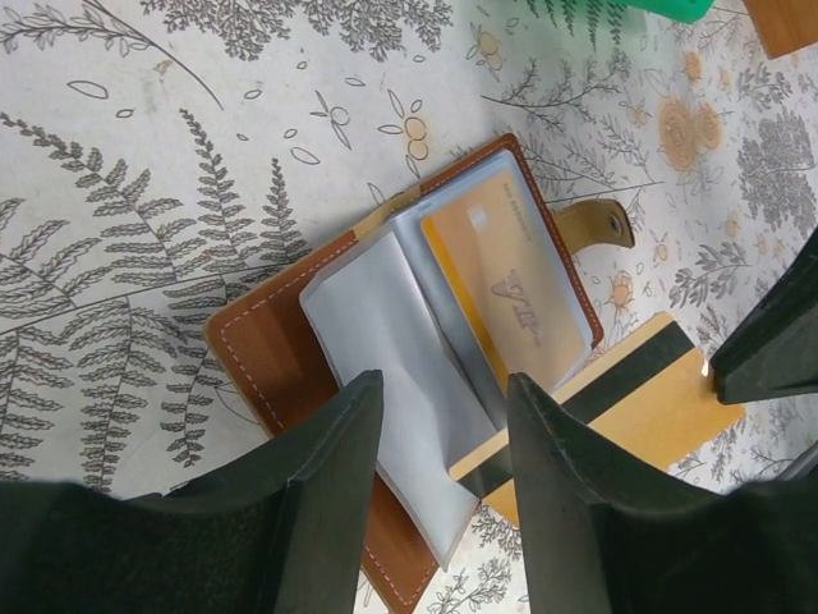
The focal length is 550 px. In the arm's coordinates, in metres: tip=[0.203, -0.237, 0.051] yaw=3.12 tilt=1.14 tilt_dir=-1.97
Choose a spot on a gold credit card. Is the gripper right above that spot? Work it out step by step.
Gold credit card: at (490, 242)
Where the gripper would land: (394, 382)
Gap right in the image ≈ 0.045 m
Gap up in the image ≈ 0.053 m
Image right, in the arm's axes = (cos(yaw), sin(yaw)) = (cos(3.12), sin(3.12)) = (-1.000, 0.022)
Image up, in the arm's axes = (-sin(yaw), cos(yaw)) = (-0.022, -1.000)
Move = gap right × image right + gap up × image up = 0.045 × (-1.000, 0.022) + 0.053 × (-0.022, -1.000) = (-0.046, -0.052) m
Target = tip + move = (0.203, -0.237) + (-0.046, -0.052) = (0.157, -0.289) m
Distance to move = √((-0.046)² + (-0.052)²) = 0.069 m
Lined up (within 0.02 m)? 0.069 ≥ 0.02, so no
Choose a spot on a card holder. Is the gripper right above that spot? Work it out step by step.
Card holder: at (261, 338)
Where the gripper would land: (394, 382)
Gap right in the image ≈ -0.043 m
Gap up in the image ≈ 0.011 m
Image right, in the arm's axes = (cos(yaw), sin(yaw)) = (cos(3.12), sin(3.12)) = (-1.000, 0.022)
Image up, in the arm's axes = (-sin(yaw), cos(yaw)) = (-0.022, -1.000)
Move = gap right × image right + gap up × image up = -0.043 × (-1.000, 0.022) + 0.011 × (-0.022, -1.000) = (0.043, -0.012) m
Target = tip + move = (0.203, -0.237) + (0.043, -0.012) = (0.246, -0.249) m
Distance to move = √(0.043² + (-0.012)²) = 0.045 m
Lined up (within 0.02 m)? 0.045 ≥ 0.02, so no
